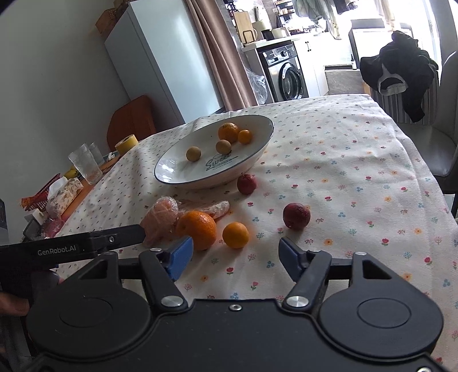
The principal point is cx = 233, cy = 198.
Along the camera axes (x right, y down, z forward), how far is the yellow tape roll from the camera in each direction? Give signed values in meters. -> [-0.348, -0.152, 0.631]
